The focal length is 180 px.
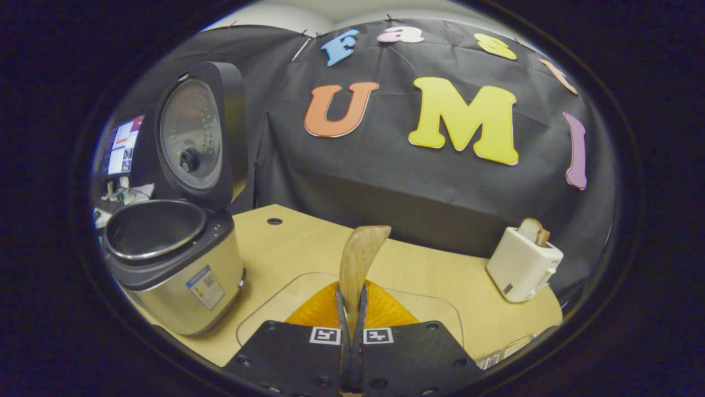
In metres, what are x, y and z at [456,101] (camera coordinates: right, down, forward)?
(0.348, -0.420, 0.401)

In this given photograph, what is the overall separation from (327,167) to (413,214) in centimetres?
39.0

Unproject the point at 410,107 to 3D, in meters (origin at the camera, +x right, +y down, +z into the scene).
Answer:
(0.207, -0.425, 0.501)

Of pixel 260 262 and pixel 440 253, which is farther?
pixel 440 253

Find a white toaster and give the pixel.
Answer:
[524, 265]

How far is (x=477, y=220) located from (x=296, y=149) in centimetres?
79.9

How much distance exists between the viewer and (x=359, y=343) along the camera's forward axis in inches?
2.51

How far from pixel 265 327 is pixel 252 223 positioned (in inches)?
20.52

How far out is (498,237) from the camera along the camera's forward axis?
0.437m

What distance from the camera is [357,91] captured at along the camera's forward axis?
1.935 feet

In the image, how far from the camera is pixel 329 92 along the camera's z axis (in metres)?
0.656

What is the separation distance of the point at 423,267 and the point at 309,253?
28.1cm

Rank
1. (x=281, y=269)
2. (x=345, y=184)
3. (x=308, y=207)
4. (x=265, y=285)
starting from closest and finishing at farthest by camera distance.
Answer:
(x=265, y=285), (x=281, y=269), (x=345, y=184), (x=308, y=207)

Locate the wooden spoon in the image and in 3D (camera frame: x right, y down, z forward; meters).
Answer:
(361, 259), at (0.007, 0.033, 0.116)

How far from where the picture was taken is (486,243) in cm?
46.6

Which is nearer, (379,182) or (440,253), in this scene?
(440,253)

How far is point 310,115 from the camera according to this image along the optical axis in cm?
71.9

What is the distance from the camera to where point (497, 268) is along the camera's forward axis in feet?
1.151

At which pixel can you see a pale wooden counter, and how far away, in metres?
(308, 242), 0.460 metres

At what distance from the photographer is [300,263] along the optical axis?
0.360 metres
